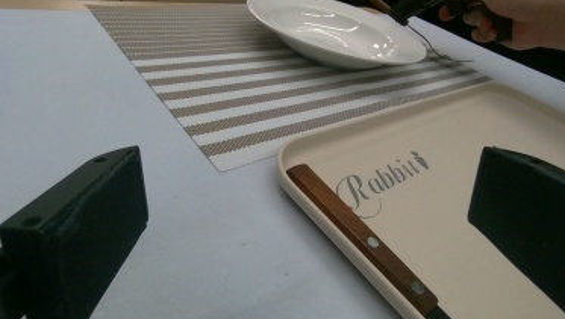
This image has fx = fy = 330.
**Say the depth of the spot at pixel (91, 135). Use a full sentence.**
The range from the camera to the spot at pixel (91, 135) is 0.196m.

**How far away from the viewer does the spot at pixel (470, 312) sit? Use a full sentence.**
The distance between the camera and the spot at pixel (470, 312) comes out to 0.163m.

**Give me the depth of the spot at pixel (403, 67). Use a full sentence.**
Seen from the camera, the spot at pixel (403, 67) lies at a depth of 0.425m.

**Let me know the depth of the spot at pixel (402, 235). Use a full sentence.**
Measured from the camera, the spot at pixel (402, 235) is 0.191m away.

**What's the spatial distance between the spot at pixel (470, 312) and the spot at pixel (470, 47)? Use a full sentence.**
The distance of the spot at pixel (470, 312) from the spot at pixel (470, 47) is about 0.567m.

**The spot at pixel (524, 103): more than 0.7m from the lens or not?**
No.

